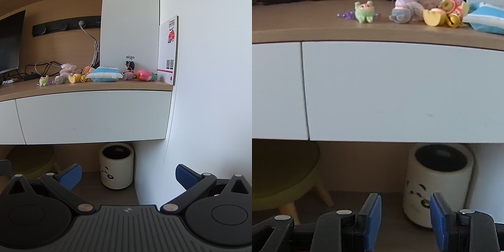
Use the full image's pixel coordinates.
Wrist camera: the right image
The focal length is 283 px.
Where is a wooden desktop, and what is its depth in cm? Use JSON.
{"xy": [283, 28], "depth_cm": 33.9}
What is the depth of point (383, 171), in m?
1.14
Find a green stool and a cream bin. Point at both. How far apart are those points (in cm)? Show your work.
Green stool: at (265, 172), depth ≈ 78.6 cm
Cream bin: at (437, 184), depth ≈ 92.1 cm
Difference across the image ≈ 53.8 cm
Depth difference = 92.1 − 78.6 = 13.5 cm
Distance = √(difference across the image² + depth difference²) = √(53.8² + 13.5²) = 55.5 cm
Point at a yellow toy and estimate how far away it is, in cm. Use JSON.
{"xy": [436, 17], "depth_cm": 37.9}
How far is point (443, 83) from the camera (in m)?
0.39
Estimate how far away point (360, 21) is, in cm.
37.6
